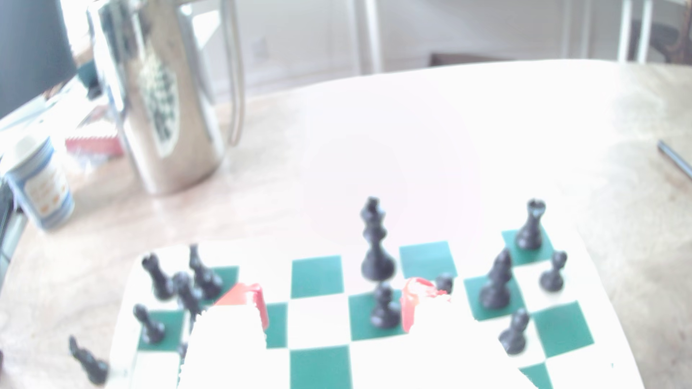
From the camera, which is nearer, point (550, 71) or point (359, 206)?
point (359, 206)

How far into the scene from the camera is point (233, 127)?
39.5 centimetres

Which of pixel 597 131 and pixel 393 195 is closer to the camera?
pixel 393 195

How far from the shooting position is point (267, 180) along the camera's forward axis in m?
0.389

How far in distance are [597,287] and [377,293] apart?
0.500ft

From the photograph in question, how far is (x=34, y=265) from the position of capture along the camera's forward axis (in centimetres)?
32.8

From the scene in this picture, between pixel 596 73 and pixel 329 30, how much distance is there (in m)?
1.426

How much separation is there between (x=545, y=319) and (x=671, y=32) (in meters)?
1.633

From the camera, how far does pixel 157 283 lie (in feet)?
0.927

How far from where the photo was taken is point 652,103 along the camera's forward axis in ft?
1.507

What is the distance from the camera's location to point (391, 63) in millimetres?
1891

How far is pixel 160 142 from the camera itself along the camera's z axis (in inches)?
13.85

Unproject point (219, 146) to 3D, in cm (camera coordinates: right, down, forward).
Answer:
(-13.9, -5.6, 40.9)

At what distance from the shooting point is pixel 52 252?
34.0cm

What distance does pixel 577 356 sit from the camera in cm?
22.4

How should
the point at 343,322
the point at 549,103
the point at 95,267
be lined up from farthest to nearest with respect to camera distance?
the point at 549,103, the point at 95,267, the point at 343,322

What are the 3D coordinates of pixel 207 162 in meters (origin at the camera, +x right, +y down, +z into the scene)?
(-0.146, -0.039, 0.395)

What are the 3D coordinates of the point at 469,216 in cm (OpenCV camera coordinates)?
(8.0, 1.0, 33.1)

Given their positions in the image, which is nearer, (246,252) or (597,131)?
(246,252)

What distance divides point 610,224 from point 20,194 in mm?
553

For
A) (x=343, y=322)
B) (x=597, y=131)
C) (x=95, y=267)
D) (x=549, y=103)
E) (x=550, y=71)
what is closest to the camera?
(x=343, y=322)

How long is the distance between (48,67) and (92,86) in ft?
0.598

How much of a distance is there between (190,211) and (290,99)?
202mm
